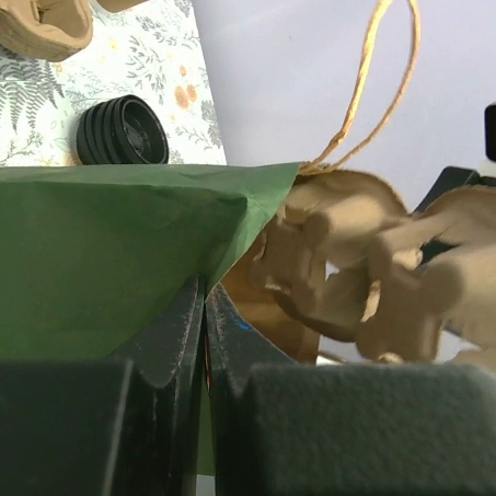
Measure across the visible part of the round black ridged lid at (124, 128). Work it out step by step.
Physical size ≈ 9.9 cm
Endpoints: (75, 130), (162, 128)
Size in pixels = √((162 - 75)² + (130 - 128)²) = 87 px
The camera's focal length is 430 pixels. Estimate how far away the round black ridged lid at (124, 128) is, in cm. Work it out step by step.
Distance from the camera = focal length × physical size / size in pixels = 430 × 9.9 / 87 = 48.9 cm
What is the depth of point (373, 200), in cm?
23.8
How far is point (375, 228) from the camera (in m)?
0.221
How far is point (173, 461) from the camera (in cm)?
6.1
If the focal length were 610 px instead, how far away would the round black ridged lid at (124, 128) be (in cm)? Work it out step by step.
Distance from the camera = focal length × physical size / size in pixels = 610 × 9.9 / 87 = 69.4 cm
